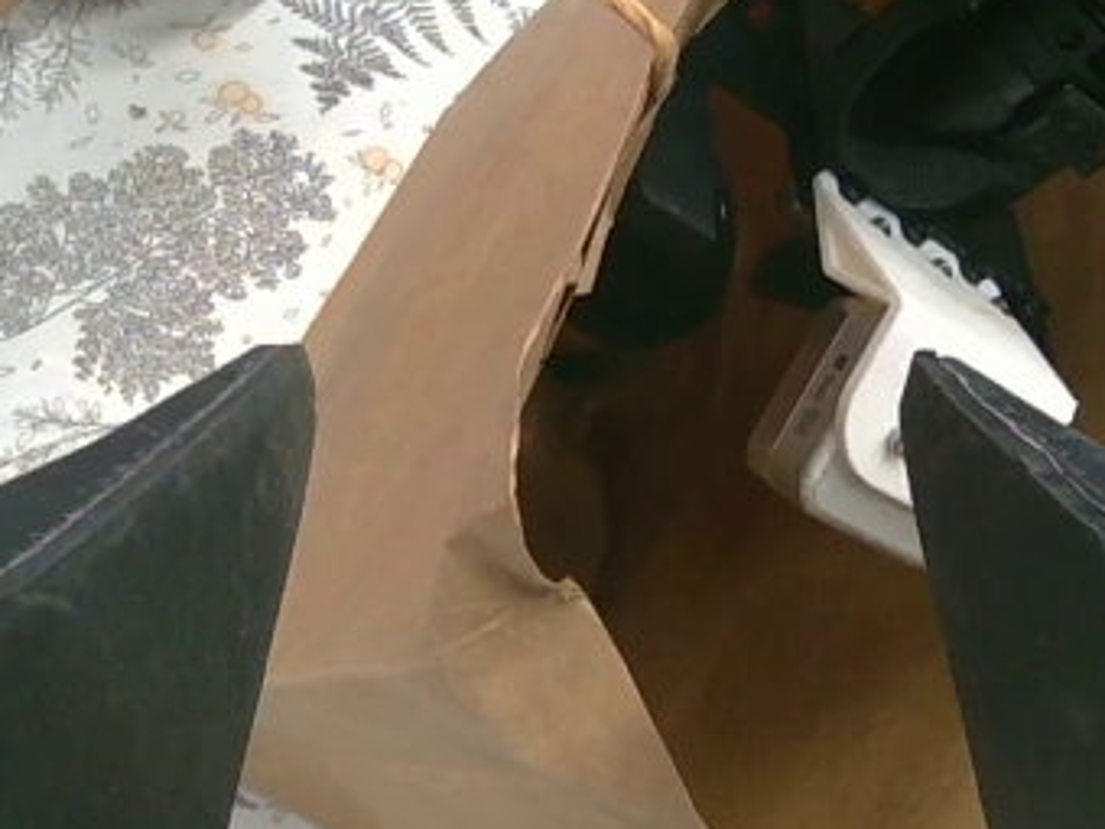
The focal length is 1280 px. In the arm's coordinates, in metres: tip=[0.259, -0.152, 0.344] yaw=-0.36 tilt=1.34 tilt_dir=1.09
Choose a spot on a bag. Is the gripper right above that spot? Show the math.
Bag: at (583, 671)
Where the gripper would land: (165, 658)
Offset right in the picture: about 0.012 m
Offset up in the picture: about -0.030 m
Picture right, in the arm's axes = (cos(yaw), sin(yaw)) = (cos(-0.36), sin(-0.36)) = (0.936, -0.352)
Picture up, in the arm's axes = (-sin(yaw), cos(yaw)) = (0.352, 0.936)
Move = offset right * picture right + offset up * picture up = 0.012 * (0.936, -0.352) + (-0.030) * (0.352, 0.936) = (0.001, -0.032) m
Target = tip + move = (0.259, -0.152) + (0.001, -0.032) = (0.260, -0.184) m
Length of the move = sqrt(0.001^2 + (-0.032)^2) = 0.032 m
Lined up (within 0.02 m)? 0.032 >= 0.02, so no
